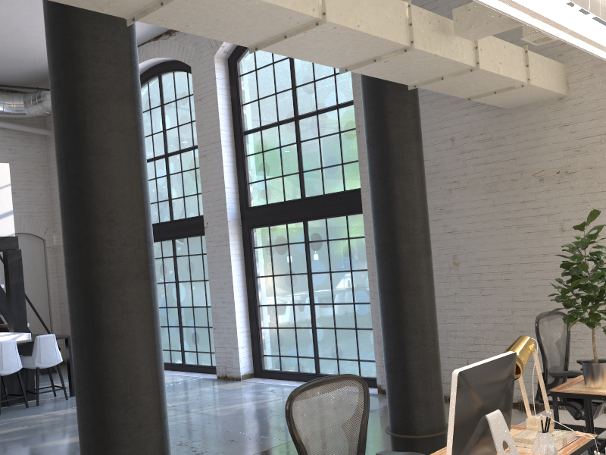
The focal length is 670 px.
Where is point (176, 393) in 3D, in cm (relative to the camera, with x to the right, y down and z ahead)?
(-173, 227, 905)

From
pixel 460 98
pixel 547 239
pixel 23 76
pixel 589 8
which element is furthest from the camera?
pixel 23 76

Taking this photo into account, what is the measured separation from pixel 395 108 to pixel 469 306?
237 centimetres

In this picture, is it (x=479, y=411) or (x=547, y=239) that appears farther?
(x=547, y=239)

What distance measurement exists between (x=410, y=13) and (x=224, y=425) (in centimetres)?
455

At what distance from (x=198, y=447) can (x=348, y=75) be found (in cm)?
491

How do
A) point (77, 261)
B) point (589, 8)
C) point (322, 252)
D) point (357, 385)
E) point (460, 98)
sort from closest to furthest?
point (589, 8) < point (357, 385) < point (77, 261) < point (460, 98) < point (322, 252)

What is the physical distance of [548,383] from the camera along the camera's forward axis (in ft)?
16.7

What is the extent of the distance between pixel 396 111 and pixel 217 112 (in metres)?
4.35

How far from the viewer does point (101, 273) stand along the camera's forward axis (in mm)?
3800

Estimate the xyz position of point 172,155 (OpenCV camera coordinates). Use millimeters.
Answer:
(-2165, -1182, 11192)

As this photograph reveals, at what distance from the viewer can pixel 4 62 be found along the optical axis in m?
11.5

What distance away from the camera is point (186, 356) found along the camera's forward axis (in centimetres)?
1108

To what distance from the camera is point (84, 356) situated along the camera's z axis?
3.81 metres

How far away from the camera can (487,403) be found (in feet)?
8.46

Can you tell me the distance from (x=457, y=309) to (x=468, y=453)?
15.9 ft

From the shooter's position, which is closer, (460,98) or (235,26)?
(235,26)

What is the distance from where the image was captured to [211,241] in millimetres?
10061

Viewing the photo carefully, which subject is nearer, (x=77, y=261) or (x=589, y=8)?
(x=589, y=8)

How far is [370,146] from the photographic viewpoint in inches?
246

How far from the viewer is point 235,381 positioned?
9.70 m

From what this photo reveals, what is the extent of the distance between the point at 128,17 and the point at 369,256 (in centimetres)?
501

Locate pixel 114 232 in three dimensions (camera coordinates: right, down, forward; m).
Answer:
(-1.07, 0.03, 3.83)
